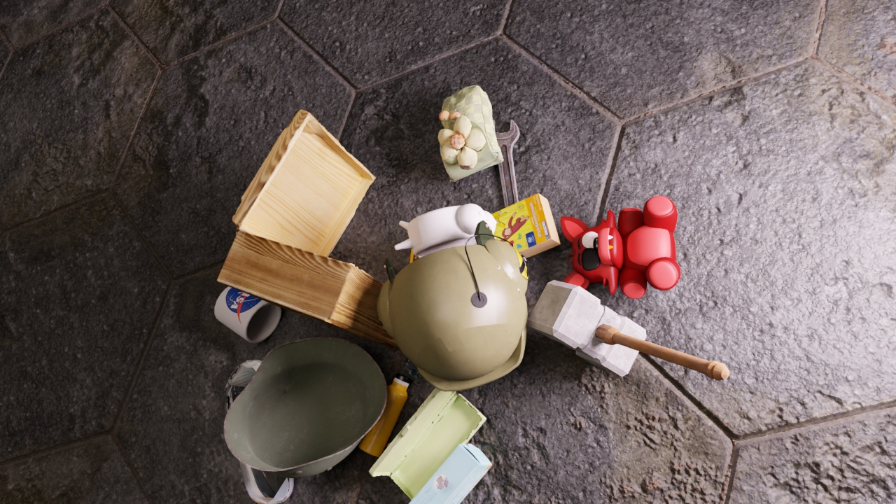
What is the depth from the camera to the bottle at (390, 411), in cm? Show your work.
Opposite edges: (406, 376), (368, 454)
True span across the view ≈ 15.3 cm
Apparent span = √((406 − 368)² + (454 − 376)²) = 87 px
Focal length ≈ 640 px
Depth = focal length × true span ÷ apparent span = 640 × 15.3 ÷ 87 = 112.6 cm
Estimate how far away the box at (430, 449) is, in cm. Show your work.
Opposite edges: (465, 398), (395, 483)
True span across the view ≈ 18.3 cm
Apparent span = √((465 − 395)² + (483 − 398)²) = 110 px
Depth = focal length × true span ÷ apparent span = 640 × 18.3 ÷ 110 = 106.5 cm
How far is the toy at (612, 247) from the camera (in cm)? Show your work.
Opposite edges: (559, 219), (678, 219)
True span across the view ≈ 19.5 cm
Apparent span = 678 − 559 = 119 px
Depth = focal length × true span ÷ apparent span = 640 × 19.5 ÷ 119 = 104.9 cm
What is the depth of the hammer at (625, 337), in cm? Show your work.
Opposite edges: (547, 283), (724, 379)
True span across the view ≈ 28.3 cm
Apparent span = √((724 − 547)² + (379 − 283)²) = 201 px
Depth = focal length × true span ÷ apparent span = 640 × 28.3 ÷ 201 = 90.1 cm
